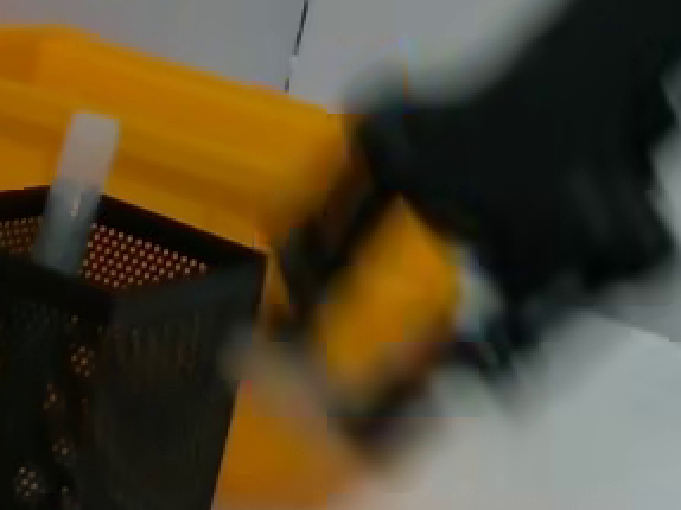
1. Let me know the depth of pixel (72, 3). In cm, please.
73.3 centimetres
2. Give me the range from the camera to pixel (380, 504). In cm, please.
53.7 centimetres
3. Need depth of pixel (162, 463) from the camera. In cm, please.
38.8 centimetres
